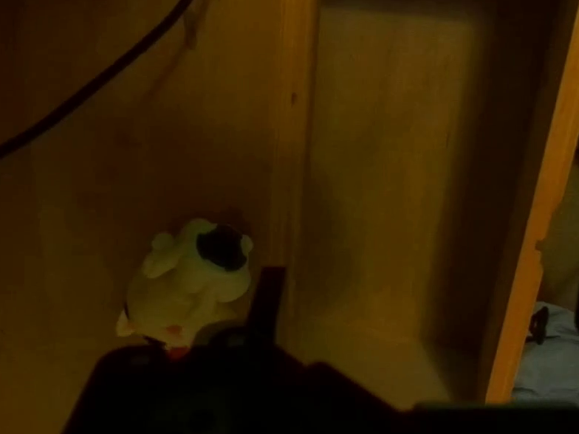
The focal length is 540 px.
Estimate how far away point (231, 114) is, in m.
0.319
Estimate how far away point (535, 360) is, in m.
0.589
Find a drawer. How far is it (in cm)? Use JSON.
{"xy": [441, 39], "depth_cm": 38.9}
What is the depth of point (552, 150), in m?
0.293
